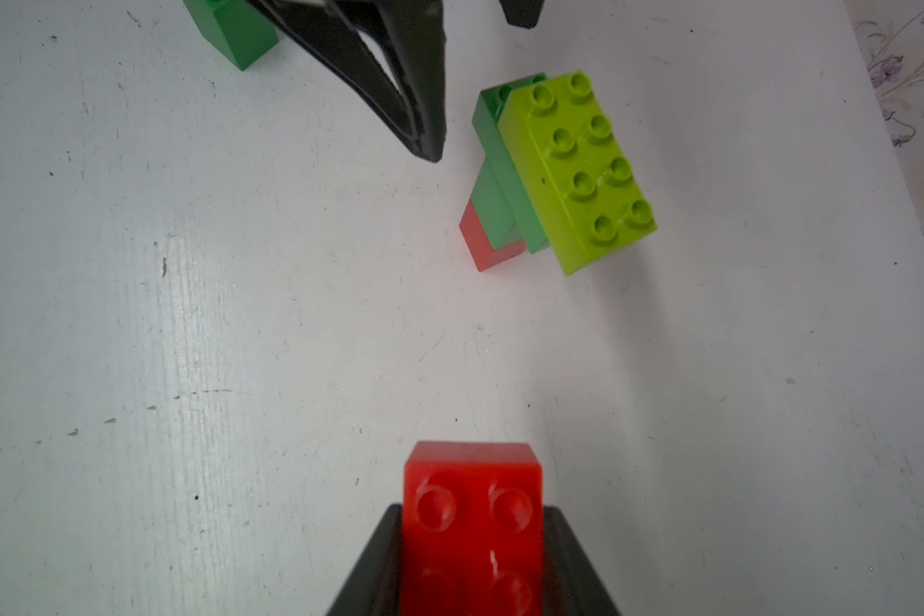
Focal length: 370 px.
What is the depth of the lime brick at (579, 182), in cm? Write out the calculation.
Real span ~ 6.2 cm
Opposite edges: (533, 85), (612, 250)
Span in the image = sqrt((612 - 533)**2 + (250 - 85)**2) = 183 px
Distance from the camera = focal length * real span / span in the image = 370 * 6.2 / 183 = 12.5 cm
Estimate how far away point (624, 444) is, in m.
0.243
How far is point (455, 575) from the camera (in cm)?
7.8
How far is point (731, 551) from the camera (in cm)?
24.6
